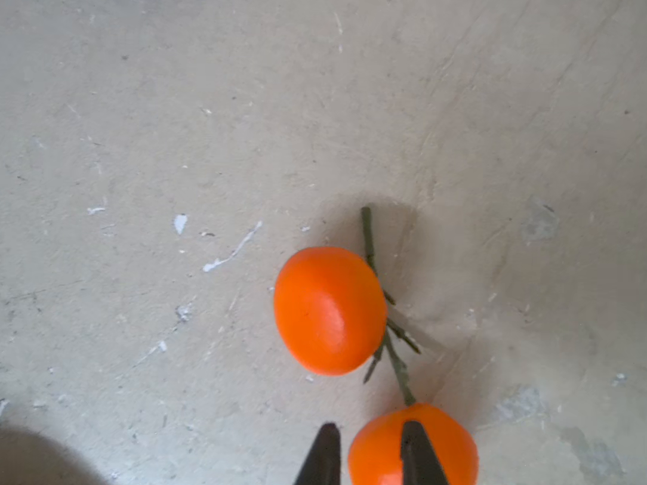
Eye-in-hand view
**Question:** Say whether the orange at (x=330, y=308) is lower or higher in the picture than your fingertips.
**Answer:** Higher.

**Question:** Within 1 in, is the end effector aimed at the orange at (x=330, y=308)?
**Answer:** Yep.

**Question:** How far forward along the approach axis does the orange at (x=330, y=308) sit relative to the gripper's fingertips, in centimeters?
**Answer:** Approx. 4.2 cm.

